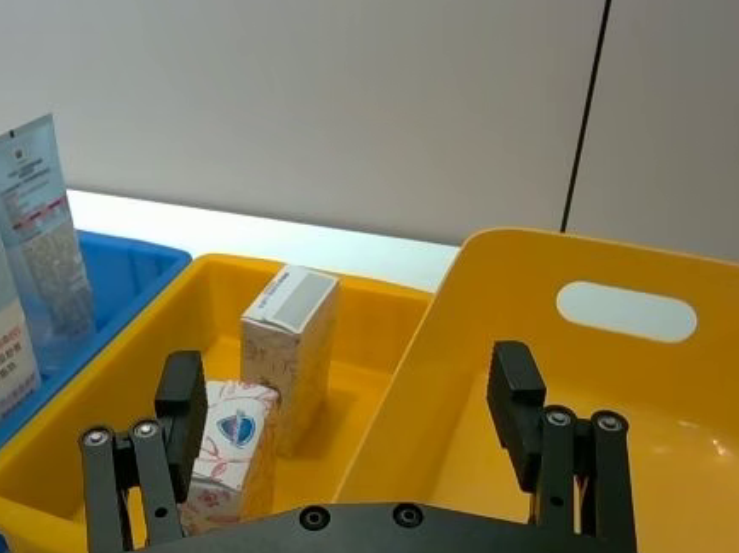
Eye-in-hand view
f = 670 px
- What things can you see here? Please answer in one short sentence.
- I can see a blue bin with plastic packets, a yellow bin with two small patterned boxes, a larger yellow-orange bin, and a black gripper.
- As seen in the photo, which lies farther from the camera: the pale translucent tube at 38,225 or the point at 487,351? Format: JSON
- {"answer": "point at 487,351"}
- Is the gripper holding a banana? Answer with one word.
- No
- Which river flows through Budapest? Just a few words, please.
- The Danube
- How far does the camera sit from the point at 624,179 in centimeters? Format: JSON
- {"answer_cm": 57.4}
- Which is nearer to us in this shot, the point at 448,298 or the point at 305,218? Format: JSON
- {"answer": "point at 448,298"}
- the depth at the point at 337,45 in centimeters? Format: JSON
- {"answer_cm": 57.3}
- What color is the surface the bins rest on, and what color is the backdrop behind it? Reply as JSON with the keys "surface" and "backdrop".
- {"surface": "white", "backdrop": "grey"}
